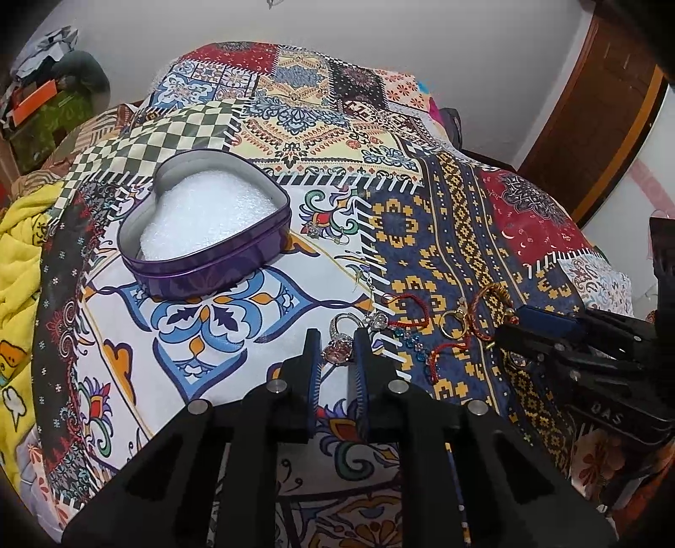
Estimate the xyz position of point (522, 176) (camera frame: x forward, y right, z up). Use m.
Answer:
(1.624, 1.510, 0.778)

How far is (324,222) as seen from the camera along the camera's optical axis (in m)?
0.184

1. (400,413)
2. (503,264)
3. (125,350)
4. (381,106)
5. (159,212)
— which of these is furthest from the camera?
(381,106)

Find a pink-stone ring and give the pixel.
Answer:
[336,353]

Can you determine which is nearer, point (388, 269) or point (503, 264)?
point (388, 269)

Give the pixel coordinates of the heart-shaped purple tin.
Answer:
(210,245)

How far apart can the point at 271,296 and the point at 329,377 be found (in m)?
0.052

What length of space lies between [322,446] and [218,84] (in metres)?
0.615

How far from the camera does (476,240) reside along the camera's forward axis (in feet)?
0.717

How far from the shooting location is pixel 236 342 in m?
0.115

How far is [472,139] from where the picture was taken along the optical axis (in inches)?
61.05

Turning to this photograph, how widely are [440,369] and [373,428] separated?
8.3cm

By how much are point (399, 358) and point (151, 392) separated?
127 millimetres

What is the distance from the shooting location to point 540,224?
21.0 centimetres

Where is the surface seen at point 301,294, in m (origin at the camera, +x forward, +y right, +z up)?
(0.143, -0.020, -0.013)

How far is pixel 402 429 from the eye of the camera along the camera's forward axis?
0.212 ft

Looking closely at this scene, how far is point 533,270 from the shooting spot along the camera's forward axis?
0.189 metres

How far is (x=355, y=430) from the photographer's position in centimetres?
10.5
